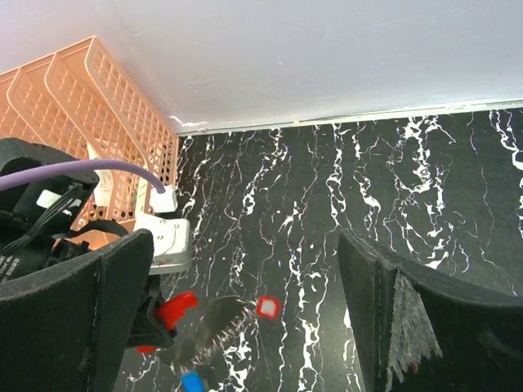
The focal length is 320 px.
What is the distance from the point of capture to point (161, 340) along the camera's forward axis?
1.115ft

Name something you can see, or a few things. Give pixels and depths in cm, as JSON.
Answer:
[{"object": "red key", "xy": [267, 307], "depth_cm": 49.3}]

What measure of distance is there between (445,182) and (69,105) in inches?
25.20

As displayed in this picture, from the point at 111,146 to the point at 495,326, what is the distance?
69.4 centimetres

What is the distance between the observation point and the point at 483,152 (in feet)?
1.66

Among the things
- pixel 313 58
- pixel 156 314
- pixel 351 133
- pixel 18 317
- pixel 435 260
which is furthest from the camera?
pixel 351 133

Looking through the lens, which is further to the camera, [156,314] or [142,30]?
[142,30]

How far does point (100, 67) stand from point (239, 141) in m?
0.29

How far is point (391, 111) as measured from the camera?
59.9cm

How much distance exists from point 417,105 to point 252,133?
12.84 inches

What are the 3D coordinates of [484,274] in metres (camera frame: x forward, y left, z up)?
(0.424, -0.296, -0.101)

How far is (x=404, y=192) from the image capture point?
51.6 cm

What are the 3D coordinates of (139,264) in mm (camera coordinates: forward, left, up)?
(129, 49, -26)

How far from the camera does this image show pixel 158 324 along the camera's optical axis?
1.048 feet

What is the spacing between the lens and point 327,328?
45.5cm

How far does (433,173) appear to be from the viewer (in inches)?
20.29

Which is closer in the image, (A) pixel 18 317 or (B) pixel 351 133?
(A) pixel 18 317

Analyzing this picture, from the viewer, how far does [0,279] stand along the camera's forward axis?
23.3cm
